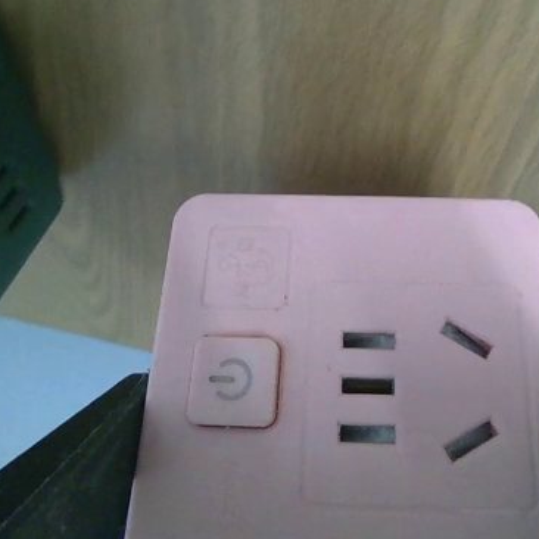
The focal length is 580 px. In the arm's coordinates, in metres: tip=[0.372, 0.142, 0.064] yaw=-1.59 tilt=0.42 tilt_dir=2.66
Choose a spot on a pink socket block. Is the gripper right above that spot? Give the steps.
Pink socket block: at (357, 365)
Spot straight below the gripper: (394, 183)
Error right in the picture ~ 0.002 m
Error up in the picture ~ 0.017 m (measured in the arm's xy plane; from this camera angle, the point appears below the landing spot)
Picture right, in the arm's axes = (cos(yaw), sin(yaw)) = (cos(-1.59), sin(-1.59)) = (-0.019, -1.000)
Picture up, in the arm's axes = (-sin(yaw), cos(yaw)) = (1.000, -0.019)
Move = error right * picture right + error up * picture up = 0.002 * (-0.019, -1.000) + 0.017 * (1.000, -0.019) = (0.017, -0.002) m
Goal = tip + move = (0.372, 0.142) + (0.017, -0.002) = (0.389, 0.140) m
Length of the move = sqrt(0.017**2 + (-0.002)**2) = 0.017 m
Lined up (within 0.02 m)? 0.017 < 0.02, so yes
